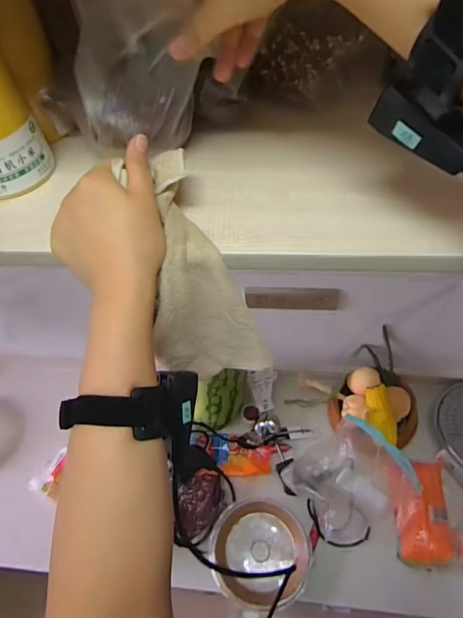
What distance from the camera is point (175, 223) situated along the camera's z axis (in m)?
0.332

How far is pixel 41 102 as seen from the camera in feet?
1.358

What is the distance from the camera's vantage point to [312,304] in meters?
0.871

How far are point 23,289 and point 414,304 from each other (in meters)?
0.932

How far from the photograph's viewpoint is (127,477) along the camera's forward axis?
10.40 inches

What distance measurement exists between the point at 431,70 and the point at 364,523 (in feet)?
2.780

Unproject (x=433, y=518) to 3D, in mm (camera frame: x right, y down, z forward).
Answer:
(395, 410, 820)

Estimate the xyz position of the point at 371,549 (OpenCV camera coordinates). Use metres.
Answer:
(0.274, 0.470, 0.819)

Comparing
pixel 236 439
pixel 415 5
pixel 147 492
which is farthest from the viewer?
pixel 236 439

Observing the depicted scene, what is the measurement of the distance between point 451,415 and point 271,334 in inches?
17.19

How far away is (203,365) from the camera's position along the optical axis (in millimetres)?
410

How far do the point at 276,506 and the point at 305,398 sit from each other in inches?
10.82

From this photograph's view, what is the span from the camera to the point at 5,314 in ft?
3.480

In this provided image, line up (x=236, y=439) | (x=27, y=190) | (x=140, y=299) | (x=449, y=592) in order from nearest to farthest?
1. (x=140, y=299)
2. (x=27, y=190)
3. (x=449, y=592)
4. (x=236, y=439)

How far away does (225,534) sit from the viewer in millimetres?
823

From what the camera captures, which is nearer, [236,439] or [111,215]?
[111,215]

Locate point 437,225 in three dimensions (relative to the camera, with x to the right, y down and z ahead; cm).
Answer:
(15.7, -6.3, 31.8)

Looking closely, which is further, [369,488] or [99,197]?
[369,488]

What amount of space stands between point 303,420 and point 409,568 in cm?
36.5

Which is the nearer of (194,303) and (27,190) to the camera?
(194,303)

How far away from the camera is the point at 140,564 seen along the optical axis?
25.7 centimetres

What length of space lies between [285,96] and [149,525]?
415 millimetres

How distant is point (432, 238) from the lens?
0.313 meters
